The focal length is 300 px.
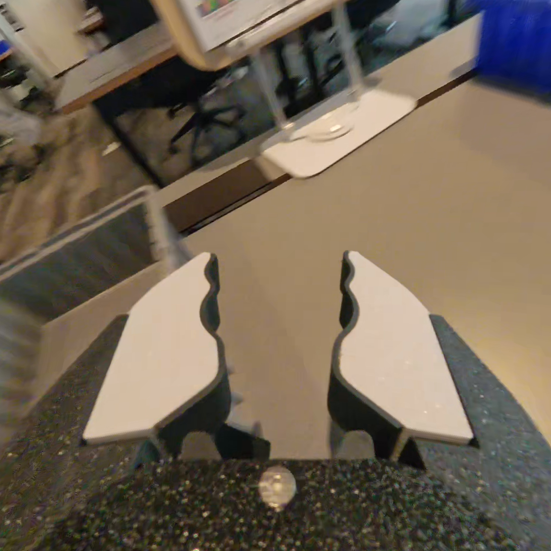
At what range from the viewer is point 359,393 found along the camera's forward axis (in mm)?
66

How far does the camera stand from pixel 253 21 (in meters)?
0.426

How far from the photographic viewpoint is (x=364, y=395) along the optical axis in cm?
6.6

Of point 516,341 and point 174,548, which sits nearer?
point 174,548

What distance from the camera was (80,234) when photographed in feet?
1.292

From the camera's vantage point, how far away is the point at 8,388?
0.356 m

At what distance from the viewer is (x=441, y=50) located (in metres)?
0.557

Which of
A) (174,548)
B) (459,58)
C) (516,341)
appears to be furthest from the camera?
(459,58)

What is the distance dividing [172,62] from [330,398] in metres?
2.049

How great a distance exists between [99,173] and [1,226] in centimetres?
101.6

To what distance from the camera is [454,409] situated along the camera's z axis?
63 mm

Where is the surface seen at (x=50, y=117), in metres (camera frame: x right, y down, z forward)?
(-3.316, -2.335, 4.593)

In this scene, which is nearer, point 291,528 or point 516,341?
point 291,528

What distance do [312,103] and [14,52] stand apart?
490.6 cm

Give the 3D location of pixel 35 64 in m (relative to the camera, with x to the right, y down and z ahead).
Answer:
(-3.807, -3.343, 4.965)

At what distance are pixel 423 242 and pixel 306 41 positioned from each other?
6.438 feet

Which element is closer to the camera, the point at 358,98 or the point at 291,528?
the point at 291,528

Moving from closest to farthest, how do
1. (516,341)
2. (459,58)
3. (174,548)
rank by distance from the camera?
(174,548) < (516,341) < (459,58)

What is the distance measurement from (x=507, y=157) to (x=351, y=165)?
0.188m

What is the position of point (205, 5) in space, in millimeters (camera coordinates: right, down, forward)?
(-90, -354, 406)

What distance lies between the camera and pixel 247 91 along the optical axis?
9.207 feet

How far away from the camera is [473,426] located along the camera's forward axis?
60 mm

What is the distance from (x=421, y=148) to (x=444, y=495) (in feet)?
1.515
